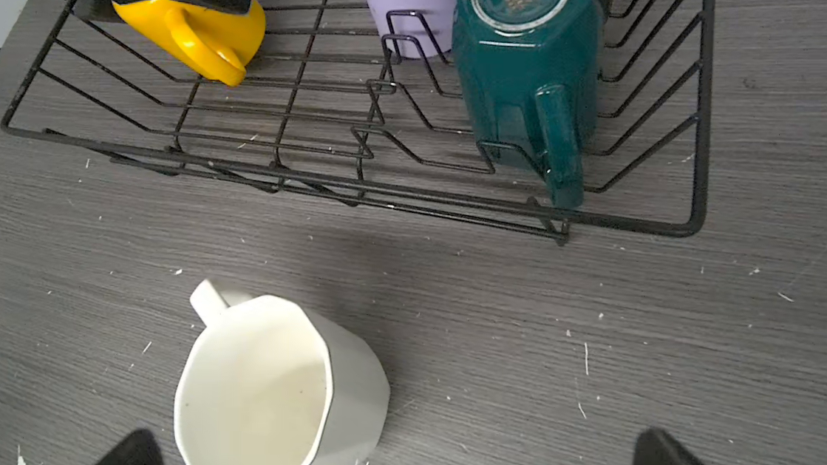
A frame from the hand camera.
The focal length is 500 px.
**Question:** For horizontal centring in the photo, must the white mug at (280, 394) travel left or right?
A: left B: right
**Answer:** B: right

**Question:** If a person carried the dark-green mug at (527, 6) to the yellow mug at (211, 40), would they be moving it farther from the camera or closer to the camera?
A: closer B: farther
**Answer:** B: farther

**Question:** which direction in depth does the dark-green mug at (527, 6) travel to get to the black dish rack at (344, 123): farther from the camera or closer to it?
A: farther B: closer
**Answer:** A: farther

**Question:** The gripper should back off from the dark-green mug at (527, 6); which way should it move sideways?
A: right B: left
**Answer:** B: left

